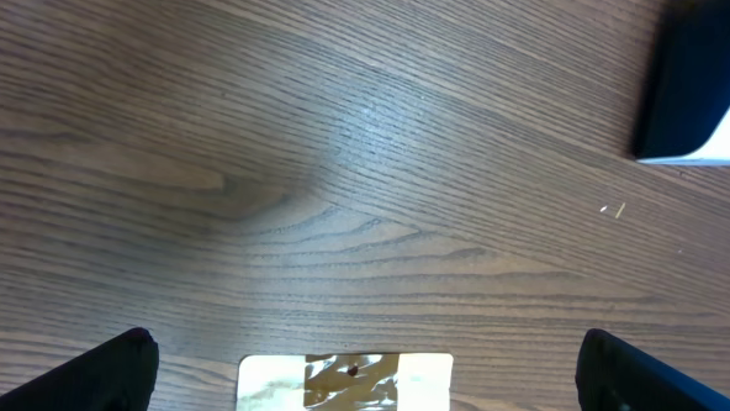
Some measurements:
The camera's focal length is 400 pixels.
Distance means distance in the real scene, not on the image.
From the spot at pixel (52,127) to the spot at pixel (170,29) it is 0.08 meters.
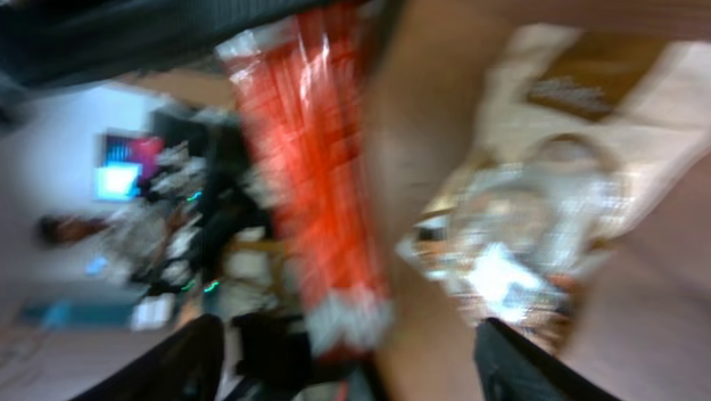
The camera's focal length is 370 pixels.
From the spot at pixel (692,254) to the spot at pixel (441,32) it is 0.30 meters.
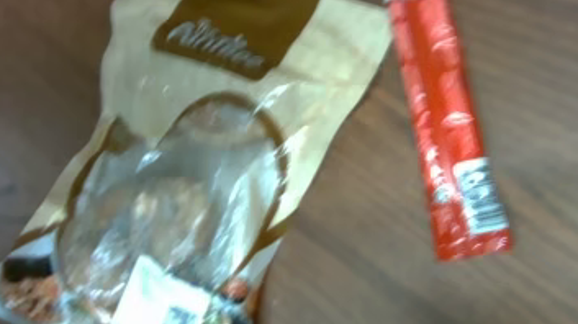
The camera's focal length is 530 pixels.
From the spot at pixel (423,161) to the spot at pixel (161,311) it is 0.15 meters.
